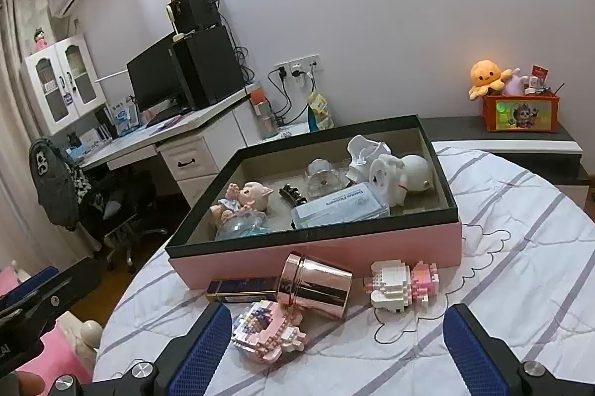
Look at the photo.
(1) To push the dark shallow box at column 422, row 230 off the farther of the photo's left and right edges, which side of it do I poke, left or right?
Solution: right
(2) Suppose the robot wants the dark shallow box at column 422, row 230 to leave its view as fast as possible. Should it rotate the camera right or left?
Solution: left
